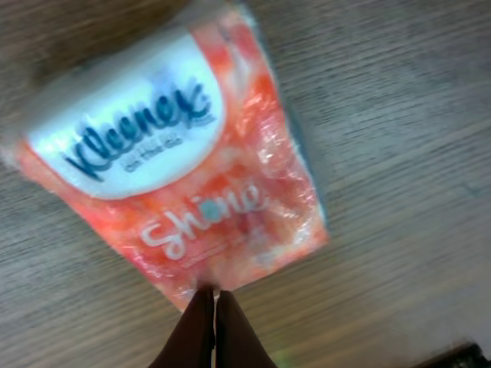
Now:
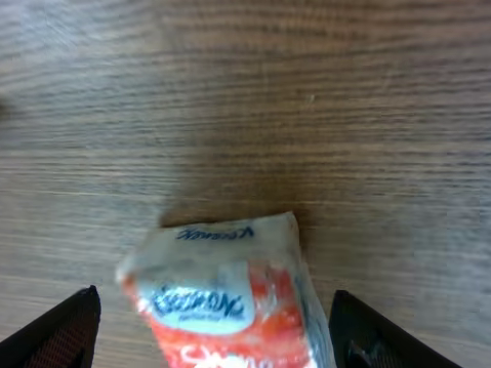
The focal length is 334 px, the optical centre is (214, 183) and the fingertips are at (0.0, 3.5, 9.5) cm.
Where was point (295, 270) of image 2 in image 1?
[252, 20]
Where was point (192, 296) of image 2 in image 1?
[131, 116]
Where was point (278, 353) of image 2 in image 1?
[262, 157]
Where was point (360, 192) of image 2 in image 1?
out of view
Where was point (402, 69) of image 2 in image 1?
out of view
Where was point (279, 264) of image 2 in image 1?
[229, 18]
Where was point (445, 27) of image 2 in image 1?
out of view
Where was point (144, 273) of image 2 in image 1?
[47, 115]
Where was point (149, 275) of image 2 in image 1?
[56, 112]
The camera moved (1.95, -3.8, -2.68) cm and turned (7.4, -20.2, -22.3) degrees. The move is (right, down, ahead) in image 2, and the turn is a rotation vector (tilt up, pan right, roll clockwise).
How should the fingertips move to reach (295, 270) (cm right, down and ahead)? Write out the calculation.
In image 1: (252, 20)
Lens distortion: small
Without the rotation = (252, 20) rotated by (-7.4, 20.2, 22.3) degrees = (433, 103)
Shift in y = 103 - 270 = -167 px
Pixels from centre = 103 - 183 = -80 px
Depth = (focal length · move down - pixels from centre · move ahead) / shift = (334 · (-3.8) - (-80) · (-2.68)) / (-167) = (-1269.2 - 214.4) / (-167) = -1483.6 / (-167) = 8.9 cm
Right of the camera = (x - centre x) · depth / focal length = (295 - 214) · 8.9 / 334 = 2.2 cm
Down from the camera = (y - centre y) · depth / focal length = (270 - 183) · 8.9 / 334 = 2.3 cm
Offset = (right, down, depth) - fingertips = (2.2, 2.3, 8.9) - (0.0, 3.5, 9.5) = (2.2, -1.2, -0.6) cm
Would closing now pinch that exact spot? maybe
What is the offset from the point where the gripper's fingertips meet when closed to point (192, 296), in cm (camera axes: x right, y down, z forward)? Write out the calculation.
In image 1: (131, 116)
Lens distortion: small
Without the rotation = (131, 116) rotated by (-7.4, 20.2, 22.3) degrees = (271, 157)
Shift in y = 157 - 296 = -139 px
Pixels from centre = 157 - 183 = -26 px
Depth = (focal length · move down - pixels from centre · move ahead) / shift = (334 · (-3.8) - (-26) · (-2.68)) / (-139) = (-1269.2 - 69.68) / (-139) = -1338.88 / (-139) = 9.6 cm
Right of the camera = (x - centre x) · depth / focal length = (192 - 214) · 9.6 / 334 = -0.6 cm
Down from the camera = (y - centre y) · depth / focal length = (296 - 183) · 9.6 / 334 = 3.2 cm
Offset = (right, down, depth) - fingertips = (-0.6, 3.2, 9.6) - (0.0, 3.5, 9.5) = (-0.6, -0.3, 0.1) cm
Would closing now pinch that exact spot? yes
